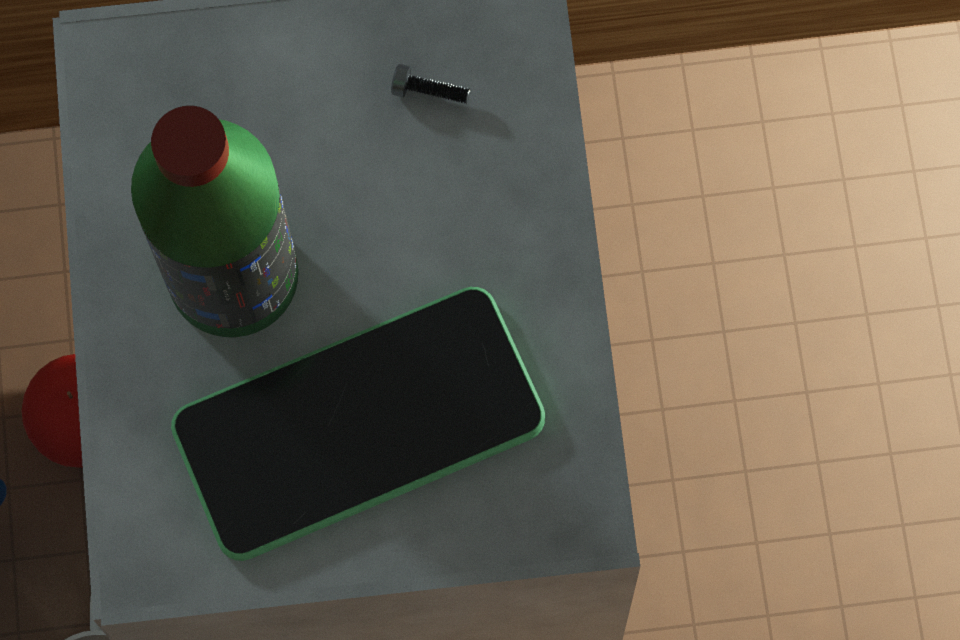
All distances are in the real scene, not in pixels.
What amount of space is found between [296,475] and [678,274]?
27.48 inches

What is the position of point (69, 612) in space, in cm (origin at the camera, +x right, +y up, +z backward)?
(-27.7, -19.8, -176.7)

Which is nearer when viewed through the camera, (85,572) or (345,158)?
(345,158)

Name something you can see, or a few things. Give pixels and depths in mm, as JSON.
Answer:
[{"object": "bottle", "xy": [215, 222], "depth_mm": 1075}, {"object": "phone", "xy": [357, 423], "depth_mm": 1184}]

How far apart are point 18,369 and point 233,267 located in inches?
29.15

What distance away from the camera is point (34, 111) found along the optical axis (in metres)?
2.211

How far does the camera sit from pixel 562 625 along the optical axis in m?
1.296

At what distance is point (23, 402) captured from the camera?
1758mm

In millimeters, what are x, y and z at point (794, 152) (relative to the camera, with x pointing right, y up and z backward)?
(223, 119, -1856)

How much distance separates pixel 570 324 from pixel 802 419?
2.053 feet

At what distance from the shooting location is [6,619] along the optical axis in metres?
1.766

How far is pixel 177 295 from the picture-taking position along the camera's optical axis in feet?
3.831

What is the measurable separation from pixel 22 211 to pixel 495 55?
0.693 m

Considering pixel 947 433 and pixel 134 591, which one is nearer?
pixel 134 591

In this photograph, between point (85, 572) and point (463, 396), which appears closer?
point (463, 396)

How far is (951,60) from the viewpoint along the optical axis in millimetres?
1875

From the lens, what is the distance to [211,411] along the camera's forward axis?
118.6 centimetres

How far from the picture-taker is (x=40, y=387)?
1.745 meters
